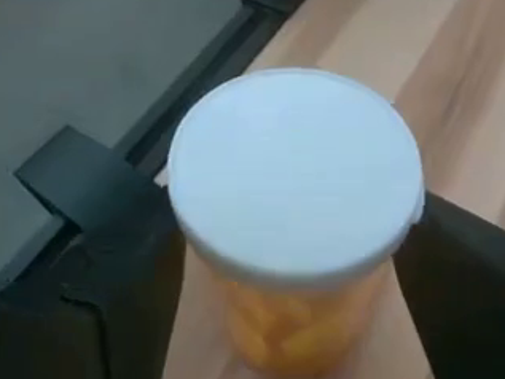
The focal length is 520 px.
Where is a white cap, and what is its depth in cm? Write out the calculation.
Pixel: (295, 160)
Edges: (169, 177), (421, 177)
Span in the image = 421 - 169 = 252 px
Actual span ~ 4.2 cm
Depth = focal length * actual span / span in the image = 520 * 4.2 / 252 = 8.7 cm
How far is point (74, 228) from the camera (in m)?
0.157
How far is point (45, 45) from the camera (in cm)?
147.5
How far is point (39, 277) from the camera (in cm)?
6.6
